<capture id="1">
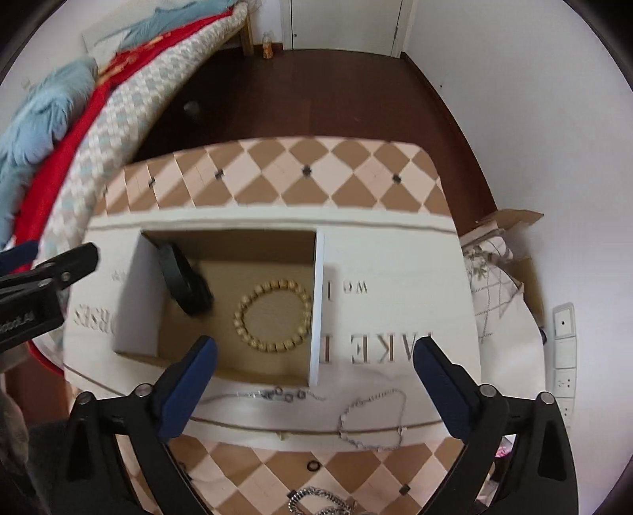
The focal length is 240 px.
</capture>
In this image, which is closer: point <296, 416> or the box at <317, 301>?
The box at <317, 301>.
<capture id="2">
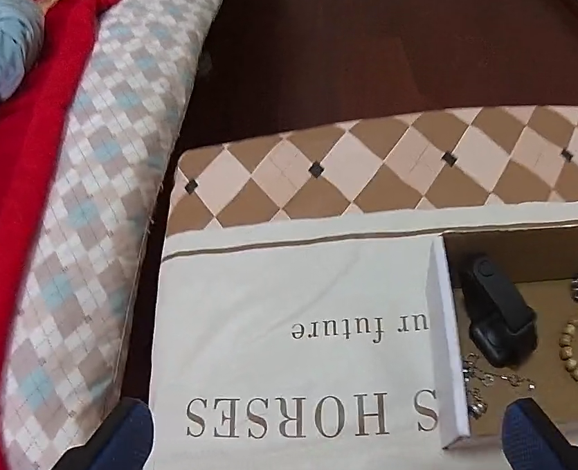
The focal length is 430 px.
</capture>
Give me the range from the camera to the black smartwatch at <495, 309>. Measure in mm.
~232 mm.
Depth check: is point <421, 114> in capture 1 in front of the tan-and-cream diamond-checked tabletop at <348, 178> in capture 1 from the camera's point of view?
No.
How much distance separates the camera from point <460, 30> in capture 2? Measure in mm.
~1222 mm.
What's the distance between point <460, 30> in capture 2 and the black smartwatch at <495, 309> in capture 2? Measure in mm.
~1308 mm.
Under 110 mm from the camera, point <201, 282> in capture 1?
No.
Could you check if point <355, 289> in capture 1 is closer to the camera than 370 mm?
Yes.
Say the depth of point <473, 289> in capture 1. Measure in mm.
~505 mm.
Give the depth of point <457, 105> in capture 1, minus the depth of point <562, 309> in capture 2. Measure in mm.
612 mm.
